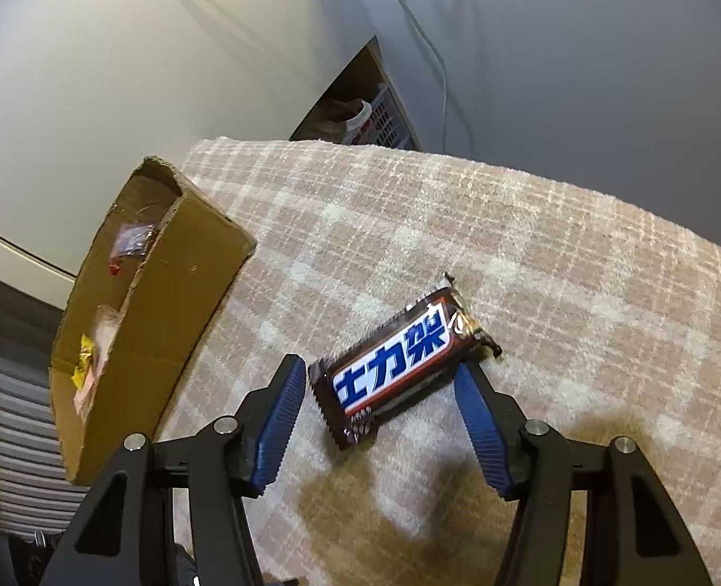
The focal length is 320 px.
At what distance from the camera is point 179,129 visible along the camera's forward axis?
32.0cm

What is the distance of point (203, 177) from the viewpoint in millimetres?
274

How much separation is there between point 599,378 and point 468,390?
0.183ft

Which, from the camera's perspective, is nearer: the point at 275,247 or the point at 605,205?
the point at 605,205

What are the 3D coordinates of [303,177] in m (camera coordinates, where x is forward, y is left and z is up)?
(0.202, 0.038, 0.076)

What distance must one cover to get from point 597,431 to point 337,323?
126 millimetres

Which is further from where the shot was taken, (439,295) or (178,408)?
(178,408)

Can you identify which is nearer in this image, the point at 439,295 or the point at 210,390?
the point at 439,295

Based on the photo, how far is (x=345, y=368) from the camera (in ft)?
0.412

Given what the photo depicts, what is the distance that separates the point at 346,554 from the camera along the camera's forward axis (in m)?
0.115

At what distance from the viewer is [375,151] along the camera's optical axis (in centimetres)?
18.7

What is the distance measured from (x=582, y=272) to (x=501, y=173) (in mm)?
66

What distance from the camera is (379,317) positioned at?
0.148m

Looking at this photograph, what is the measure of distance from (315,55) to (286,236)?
423 millimetres

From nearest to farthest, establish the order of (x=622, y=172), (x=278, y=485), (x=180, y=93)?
(x=278, y=485) < (x=180, y=93) < (x=622, y=172)

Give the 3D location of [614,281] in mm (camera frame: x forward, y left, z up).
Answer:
(103, -105, 4)

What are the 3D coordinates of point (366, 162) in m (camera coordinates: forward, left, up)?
(0.183, -0.003, 0.078)

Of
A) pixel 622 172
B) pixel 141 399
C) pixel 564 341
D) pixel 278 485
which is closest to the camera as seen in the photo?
pixel 564 341

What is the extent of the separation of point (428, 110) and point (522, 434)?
2.434 ft

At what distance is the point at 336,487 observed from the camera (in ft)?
0.423

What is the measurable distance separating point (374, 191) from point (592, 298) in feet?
0.407

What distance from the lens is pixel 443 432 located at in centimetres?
11.9

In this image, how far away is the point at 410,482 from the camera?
11.7 centimetres
